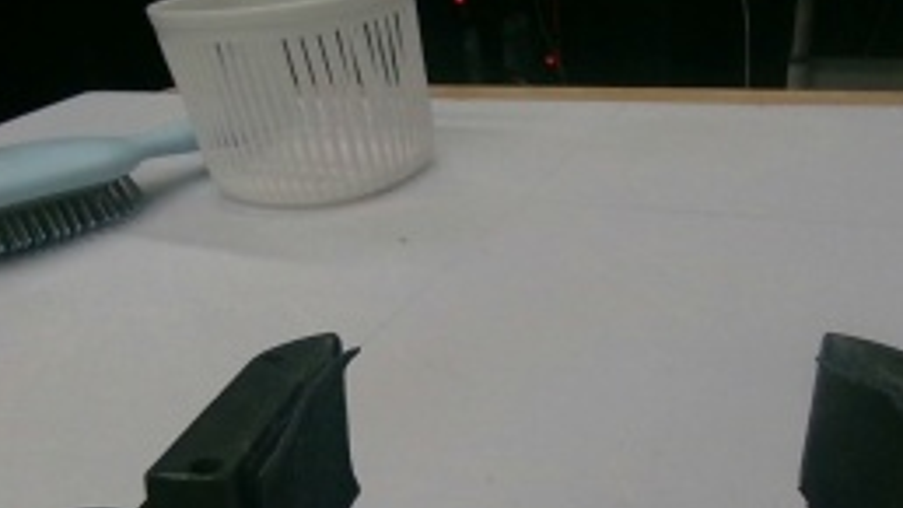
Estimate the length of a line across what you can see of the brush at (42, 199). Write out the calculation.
Actual size ≈ 4.9 cm
Opposite edges: (29, 146), (53, 245)
Apparent size = √((53 − 29)² + (245 − 146)²) = 102 px
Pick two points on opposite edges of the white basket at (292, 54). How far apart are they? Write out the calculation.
Actual size ≈ 11.3 cm
Opposite edges: (184, 91), (420, 56)
Apparent size = √((420 − 184)² + (91 − 56)²) = 239 px
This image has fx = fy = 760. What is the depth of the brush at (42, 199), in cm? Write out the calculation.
Distance = focal length × actual size ÷ apparent size = 760 × 4.9 ÷ 102 = 36.5 cm
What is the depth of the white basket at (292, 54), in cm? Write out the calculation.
Distance = focal length × actual size ÷ apparent size = 760 × 11.3 ÷ 239 = 35.9 cm
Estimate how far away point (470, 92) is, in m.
0.567
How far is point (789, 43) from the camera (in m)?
1.517
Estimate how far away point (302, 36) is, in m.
0.328
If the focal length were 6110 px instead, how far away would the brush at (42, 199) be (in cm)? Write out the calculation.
Distance = focal length × actual size ÷ apparent size = 6110 × 4.9 ÷ 102 = 293.5 cm
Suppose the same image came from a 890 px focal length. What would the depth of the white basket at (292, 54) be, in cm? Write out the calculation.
Distance = focal length × actual size ÷ apparent size = 890 × 11.3 ÷ 239 = 42.1 cm
